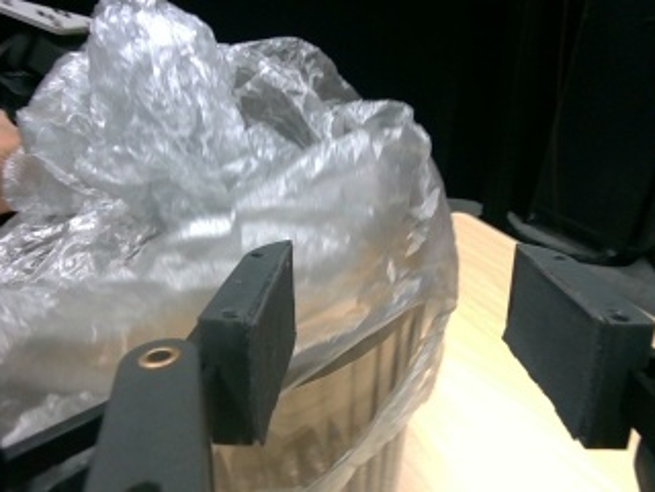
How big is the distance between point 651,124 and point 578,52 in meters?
0.350

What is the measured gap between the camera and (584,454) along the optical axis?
0.371m

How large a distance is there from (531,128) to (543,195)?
298mm

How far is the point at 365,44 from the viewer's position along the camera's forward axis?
1419 mm

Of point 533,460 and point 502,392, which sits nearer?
point 533,460

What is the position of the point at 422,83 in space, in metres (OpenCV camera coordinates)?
(0.346, -0.588, 1.581)

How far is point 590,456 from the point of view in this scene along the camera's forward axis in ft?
1.208

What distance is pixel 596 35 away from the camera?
4.633ft

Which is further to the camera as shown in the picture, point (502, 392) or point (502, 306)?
point (502, 306)

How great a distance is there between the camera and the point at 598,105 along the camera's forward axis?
149.7cm

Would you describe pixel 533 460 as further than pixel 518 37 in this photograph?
No

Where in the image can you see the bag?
(185, 185)

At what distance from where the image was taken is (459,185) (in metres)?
1.911

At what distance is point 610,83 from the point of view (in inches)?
56.83

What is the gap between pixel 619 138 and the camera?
149.0 cm

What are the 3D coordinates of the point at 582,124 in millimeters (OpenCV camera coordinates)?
(937, -448, 1557)

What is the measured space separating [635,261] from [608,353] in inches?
80.92

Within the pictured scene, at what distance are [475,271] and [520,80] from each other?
47.49 inches
